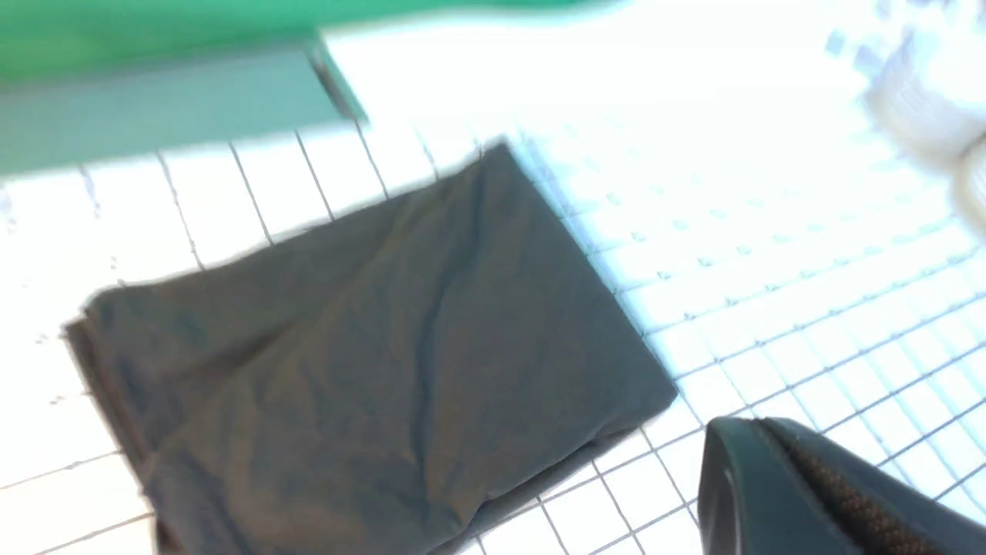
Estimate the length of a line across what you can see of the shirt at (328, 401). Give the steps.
True size ≈ 32.2 cm
Edge pixels: (137, 473), (612, 295)
Size in the image = √((612 − 137)² + (473 − 295)²) = 507 px
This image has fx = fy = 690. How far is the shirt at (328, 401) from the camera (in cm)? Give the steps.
Distance = focal length × true size ÷ size in the image = 690 × 32.2 ÷ 507 = 43.8 cm
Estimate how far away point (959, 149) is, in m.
0.768
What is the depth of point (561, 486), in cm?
44.5
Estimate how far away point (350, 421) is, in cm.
40.4
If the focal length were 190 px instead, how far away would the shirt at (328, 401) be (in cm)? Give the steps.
Distance = focal length × true size ÷ size in the image = 190 × 32.2 ÷ 507 = 12.1 cm
